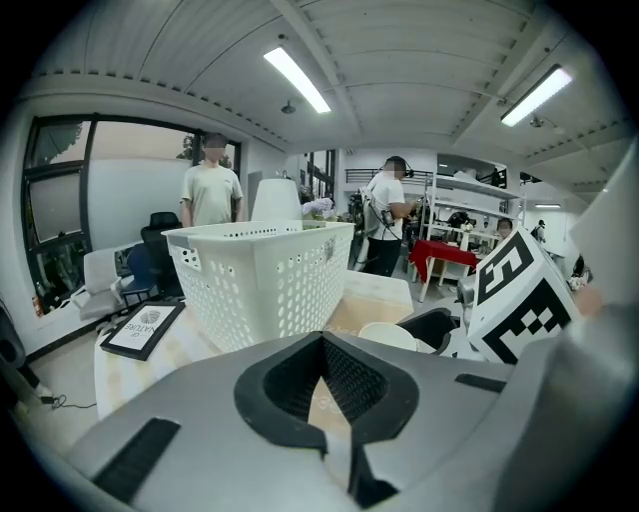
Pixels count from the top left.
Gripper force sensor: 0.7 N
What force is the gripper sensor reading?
0.7 N

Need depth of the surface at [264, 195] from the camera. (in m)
0.51

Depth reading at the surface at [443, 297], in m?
1.88

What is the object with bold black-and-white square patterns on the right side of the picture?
A white cube with printed markers

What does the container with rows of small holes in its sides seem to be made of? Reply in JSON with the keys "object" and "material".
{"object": "container with holes", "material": "plastic"}

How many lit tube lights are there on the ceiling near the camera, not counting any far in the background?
Two

